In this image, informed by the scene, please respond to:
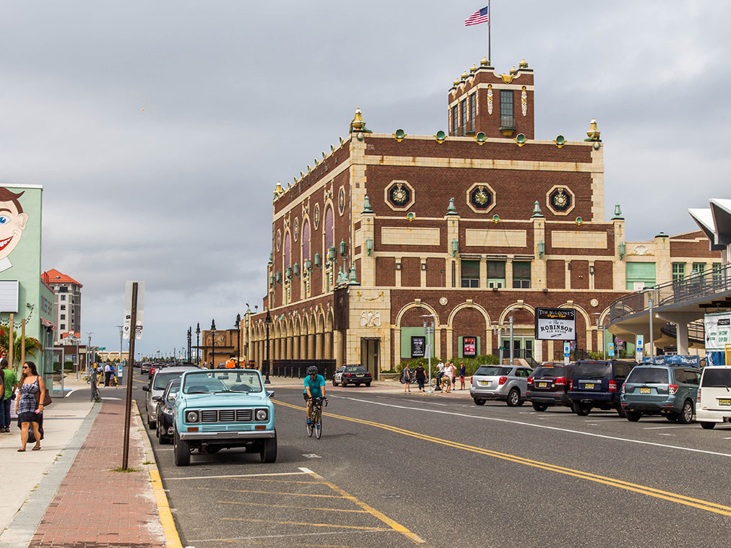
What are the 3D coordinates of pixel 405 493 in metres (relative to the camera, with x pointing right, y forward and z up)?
(0.52, 12.44, -2.82)

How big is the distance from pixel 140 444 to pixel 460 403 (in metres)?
24.3

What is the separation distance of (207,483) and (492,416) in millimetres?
17061

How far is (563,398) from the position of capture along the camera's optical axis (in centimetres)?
3362

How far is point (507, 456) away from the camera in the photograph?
16.9 m

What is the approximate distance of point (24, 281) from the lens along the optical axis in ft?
119

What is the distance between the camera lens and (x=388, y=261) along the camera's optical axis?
78826 millimetres

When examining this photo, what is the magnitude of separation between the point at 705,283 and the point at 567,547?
3798cm

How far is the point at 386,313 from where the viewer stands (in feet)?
256

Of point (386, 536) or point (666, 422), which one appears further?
point (666, 422)

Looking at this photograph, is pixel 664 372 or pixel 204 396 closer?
pixel 204 396

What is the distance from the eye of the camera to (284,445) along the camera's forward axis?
19.7m

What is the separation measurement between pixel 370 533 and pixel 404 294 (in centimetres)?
6891

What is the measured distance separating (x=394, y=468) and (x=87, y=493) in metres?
4.98

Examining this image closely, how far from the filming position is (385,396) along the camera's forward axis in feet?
166

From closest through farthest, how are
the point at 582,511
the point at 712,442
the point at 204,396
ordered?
1. the point at 582,511
2. the point at 204,396
3. the point at 712,442

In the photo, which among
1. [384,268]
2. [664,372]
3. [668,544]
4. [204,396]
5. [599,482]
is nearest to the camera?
[668,544]

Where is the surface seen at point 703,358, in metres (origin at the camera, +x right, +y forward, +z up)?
(15.29, 43.78, -3.82)

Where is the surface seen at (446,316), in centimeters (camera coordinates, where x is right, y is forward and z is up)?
(656, 7877, -348)

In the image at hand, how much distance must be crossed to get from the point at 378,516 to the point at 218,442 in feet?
18.9

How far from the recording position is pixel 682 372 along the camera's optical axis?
28081 mm

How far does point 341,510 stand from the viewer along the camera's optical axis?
36.5 feet

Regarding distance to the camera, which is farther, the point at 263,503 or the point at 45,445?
the point at 45,445
